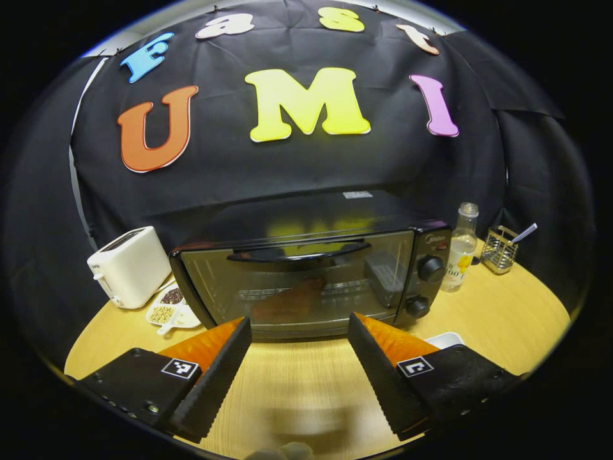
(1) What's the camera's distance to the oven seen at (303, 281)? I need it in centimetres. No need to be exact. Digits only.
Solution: 21
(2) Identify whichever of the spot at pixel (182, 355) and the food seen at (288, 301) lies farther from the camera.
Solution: food seen at (288, 301)
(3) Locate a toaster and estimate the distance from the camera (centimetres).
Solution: (129, 266), 30 centimetres
